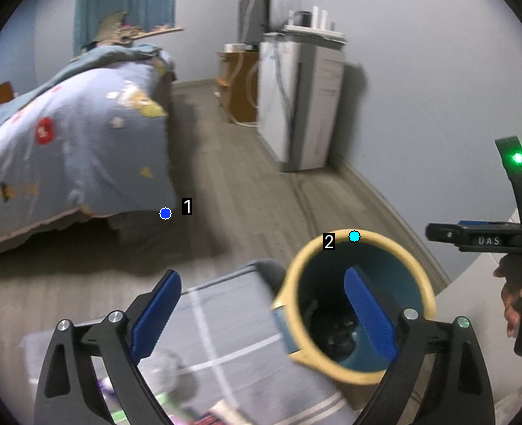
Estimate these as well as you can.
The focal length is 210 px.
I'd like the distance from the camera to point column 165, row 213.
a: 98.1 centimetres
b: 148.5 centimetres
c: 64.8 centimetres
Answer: c
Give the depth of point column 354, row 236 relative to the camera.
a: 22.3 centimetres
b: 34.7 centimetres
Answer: b
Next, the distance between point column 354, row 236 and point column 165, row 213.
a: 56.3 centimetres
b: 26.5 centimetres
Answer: a
